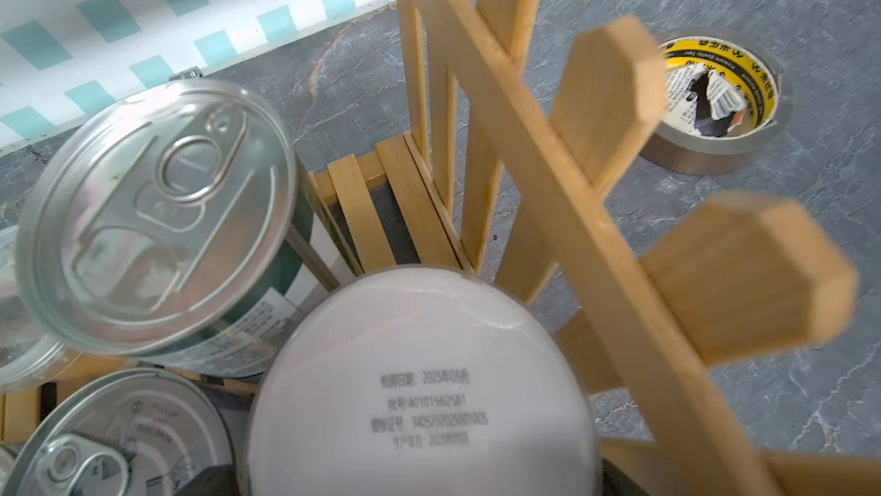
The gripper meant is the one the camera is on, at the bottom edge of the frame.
Compared with the fingertips, the paper-labelled metal tin at (136, 433) sits off to the side by 88 mm left.
The along-axis distance from the fingertips to the paper-labelled metal tin at (136, 433) works out to 22 mm.
